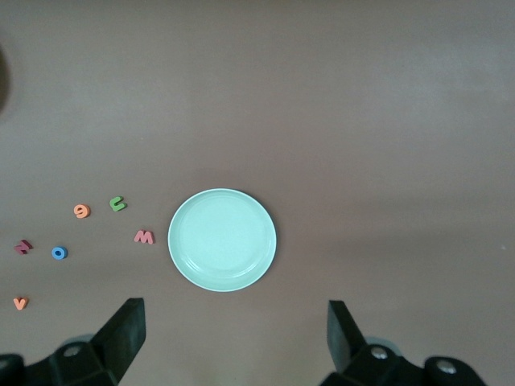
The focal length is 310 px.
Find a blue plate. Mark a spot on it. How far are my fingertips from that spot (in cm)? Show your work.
Where the fingertips would meet: pixel (239, 307), depth ≈ 16.4 cm
Blue plate: pixel (222, 239), depth ≈ 59.0 cm
Ahead = object depth − fingertip depth = 59.0 − 16.4 = 42.6 cm
Right of the fingertips ≈ -5.9 cm
Down from the fingertips ≈ 2.5 cm
Straight-line distance = √(ahead² + right² + down²) = √(42.6² + (-5.9)² + 2.5²) = 43.1 cm
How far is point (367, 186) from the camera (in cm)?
57.4
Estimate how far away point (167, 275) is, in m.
0.610
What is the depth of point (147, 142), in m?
0.565
